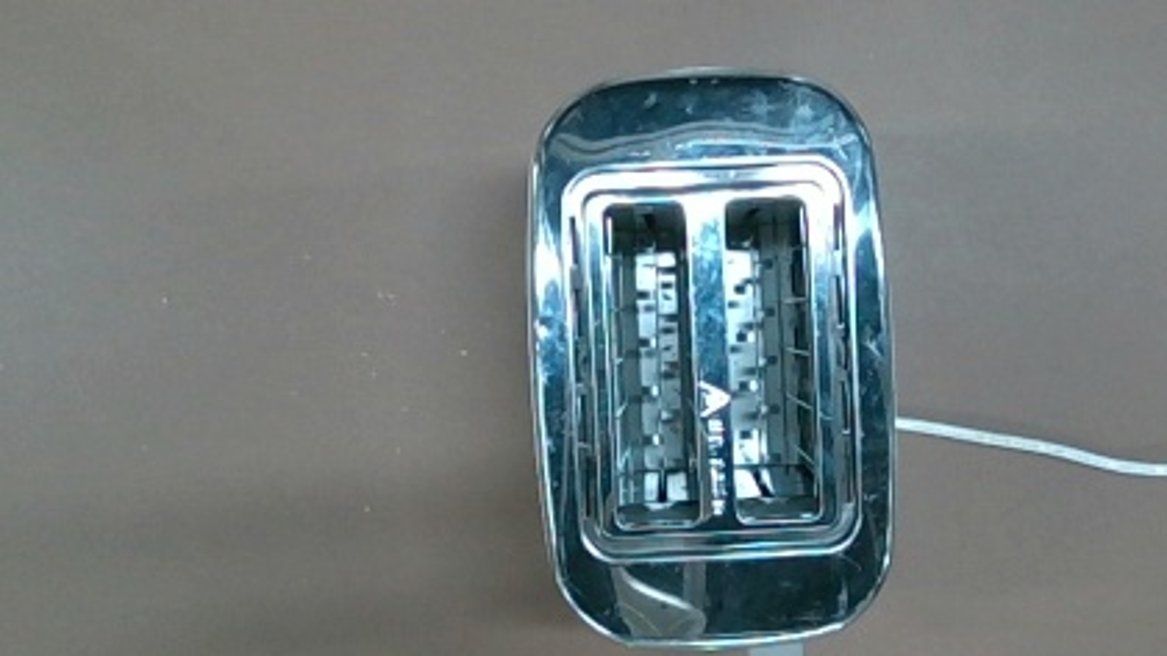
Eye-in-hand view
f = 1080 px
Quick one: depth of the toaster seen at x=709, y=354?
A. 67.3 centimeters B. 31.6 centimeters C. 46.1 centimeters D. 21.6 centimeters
C
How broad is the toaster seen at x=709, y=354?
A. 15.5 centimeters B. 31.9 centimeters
A
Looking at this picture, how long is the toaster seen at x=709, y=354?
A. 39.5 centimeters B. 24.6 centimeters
B
